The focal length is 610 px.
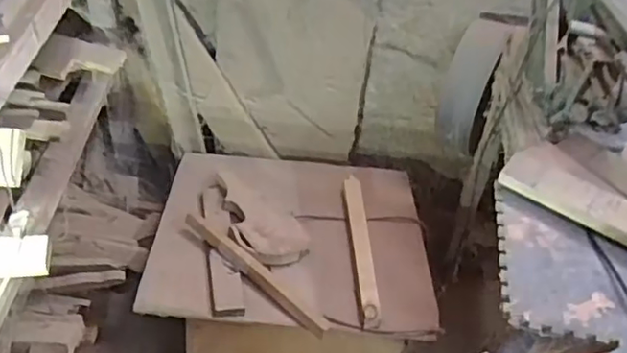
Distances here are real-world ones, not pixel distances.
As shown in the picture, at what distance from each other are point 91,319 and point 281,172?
619mm

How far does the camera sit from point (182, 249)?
133.5 centimetres

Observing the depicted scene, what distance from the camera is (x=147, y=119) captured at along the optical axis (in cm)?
168.0

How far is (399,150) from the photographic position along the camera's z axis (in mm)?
1808

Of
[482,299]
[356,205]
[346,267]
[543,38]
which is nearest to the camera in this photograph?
[543,38]

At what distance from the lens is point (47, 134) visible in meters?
1.160

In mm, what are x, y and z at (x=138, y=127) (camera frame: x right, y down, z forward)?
(-497, -138, 1692)

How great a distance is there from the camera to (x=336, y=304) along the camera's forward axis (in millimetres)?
1246

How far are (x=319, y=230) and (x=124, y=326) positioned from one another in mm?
559

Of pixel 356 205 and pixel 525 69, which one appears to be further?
pixel 356 205

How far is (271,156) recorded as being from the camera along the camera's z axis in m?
1.717

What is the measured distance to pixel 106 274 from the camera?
1.325 metres

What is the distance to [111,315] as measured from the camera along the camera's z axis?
1517 millimetres

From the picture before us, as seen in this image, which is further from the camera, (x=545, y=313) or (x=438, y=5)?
(x=438, y=5)

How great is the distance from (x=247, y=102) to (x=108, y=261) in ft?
1.858

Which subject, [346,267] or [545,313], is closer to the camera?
[545,313]

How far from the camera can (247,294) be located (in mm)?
1239

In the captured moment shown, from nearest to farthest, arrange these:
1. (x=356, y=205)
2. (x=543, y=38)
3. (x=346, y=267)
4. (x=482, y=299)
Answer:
1. (x=543, y=38)
2. (x=346, y=267)
3. (x=356, y=205)
4. (x=482, y=299)

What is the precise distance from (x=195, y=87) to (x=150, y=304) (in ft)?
2.040

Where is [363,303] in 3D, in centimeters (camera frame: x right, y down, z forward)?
(10.1, 26.5, 126.5)

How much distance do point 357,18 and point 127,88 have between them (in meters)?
0.615

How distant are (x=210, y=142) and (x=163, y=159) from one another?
0.685ft

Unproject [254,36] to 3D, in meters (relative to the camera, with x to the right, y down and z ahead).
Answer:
(-0.151, -0.347, 1.529)
